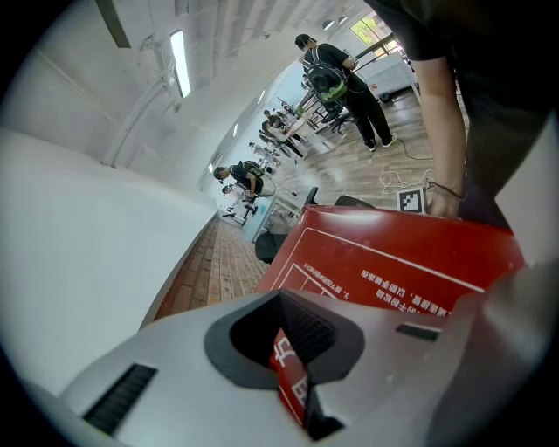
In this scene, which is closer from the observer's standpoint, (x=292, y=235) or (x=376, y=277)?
(x=376, y=277)

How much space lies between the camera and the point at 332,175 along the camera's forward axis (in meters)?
2.119

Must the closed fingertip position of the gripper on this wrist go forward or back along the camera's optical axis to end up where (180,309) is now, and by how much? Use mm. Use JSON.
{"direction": "forward", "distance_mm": 209}

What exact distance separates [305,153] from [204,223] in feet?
10.950

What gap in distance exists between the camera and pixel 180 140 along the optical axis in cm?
222.0

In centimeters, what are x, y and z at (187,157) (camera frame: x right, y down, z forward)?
(-208.2, -156.6, 249.0)

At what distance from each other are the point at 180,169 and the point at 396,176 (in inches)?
156.27

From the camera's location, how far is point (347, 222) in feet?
0.377

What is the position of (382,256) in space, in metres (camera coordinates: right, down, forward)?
(0.073, 0.022, 0.076)

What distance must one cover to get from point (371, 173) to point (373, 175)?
2.49 inches

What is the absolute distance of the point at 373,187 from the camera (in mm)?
1409

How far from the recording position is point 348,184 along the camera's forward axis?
1.752 metres

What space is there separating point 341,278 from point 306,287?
3.8cm

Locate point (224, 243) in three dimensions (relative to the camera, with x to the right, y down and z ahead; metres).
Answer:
(-0.541, 0.187, 1.272)

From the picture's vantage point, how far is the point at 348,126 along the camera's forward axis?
7.535 feet

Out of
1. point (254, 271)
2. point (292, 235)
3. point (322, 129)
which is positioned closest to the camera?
point (292, 235)

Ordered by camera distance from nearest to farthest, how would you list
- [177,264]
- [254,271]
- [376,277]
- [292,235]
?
[376,277]
[292,235]
[177,264]
[254,271]

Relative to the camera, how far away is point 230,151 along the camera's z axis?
329.7 centimetres

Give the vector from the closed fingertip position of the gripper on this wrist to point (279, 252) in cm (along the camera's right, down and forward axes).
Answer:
(-0.4, -1.4, 6.9)

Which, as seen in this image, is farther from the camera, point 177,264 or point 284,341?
point 177,264

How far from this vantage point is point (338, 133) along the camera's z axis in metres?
2.483

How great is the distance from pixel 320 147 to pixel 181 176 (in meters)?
3.404

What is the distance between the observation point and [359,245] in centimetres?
9.5

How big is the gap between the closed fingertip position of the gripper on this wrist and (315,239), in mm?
57

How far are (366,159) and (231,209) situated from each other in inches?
115.10

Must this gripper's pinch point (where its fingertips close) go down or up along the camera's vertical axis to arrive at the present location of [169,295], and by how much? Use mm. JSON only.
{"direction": "down", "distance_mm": 189}

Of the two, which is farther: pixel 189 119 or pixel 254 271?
pixel 189 119
